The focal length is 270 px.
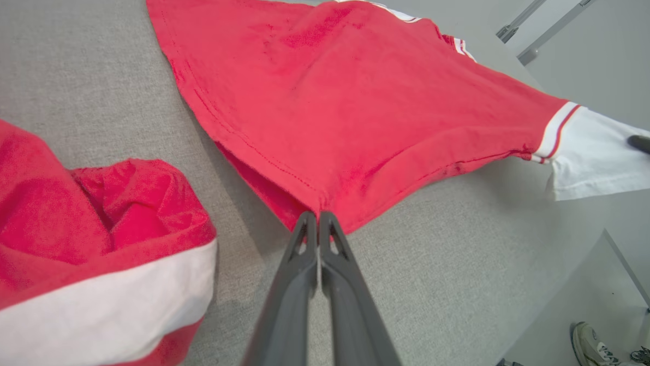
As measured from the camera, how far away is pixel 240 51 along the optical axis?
252 millimetres

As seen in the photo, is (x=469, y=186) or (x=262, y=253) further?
(x=469, y=186)

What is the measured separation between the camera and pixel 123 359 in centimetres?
9.8

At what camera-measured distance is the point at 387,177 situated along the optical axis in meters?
0.207

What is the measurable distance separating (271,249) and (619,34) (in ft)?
4.066

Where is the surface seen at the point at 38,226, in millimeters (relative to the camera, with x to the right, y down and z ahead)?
(-115, 17, 102)

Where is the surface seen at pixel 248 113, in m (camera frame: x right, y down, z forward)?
(-0.061, -0.055, 0.216)

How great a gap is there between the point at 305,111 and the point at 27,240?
18.8 centimetres

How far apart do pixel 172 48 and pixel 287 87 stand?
10.6 cm

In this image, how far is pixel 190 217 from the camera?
0.457 ft

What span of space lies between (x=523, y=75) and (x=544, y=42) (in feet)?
2.182

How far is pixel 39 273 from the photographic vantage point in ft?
0.309

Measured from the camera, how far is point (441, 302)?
0.775ft

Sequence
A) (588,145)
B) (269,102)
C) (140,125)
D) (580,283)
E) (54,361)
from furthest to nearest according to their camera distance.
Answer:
(580,283), (588,145), (269,102), (140,125), (54,361)

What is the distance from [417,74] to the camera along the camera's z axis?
321 millimetres

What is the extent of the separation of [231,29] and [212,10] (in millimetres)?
33

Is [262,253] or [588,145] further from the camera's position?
[588,145]

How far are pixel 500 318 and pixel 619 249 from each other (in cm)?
126.6

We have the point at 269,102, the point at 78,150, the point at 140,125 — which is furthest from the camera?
the point at 269,102

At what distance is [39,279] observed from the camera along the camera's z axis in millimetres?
94

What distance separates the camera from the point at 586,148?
0.255 metres

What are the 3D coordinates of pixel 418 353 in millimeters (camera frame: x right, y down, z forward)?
(74, 136, 212)

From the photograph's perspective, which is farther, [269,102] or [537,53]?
[537,53]
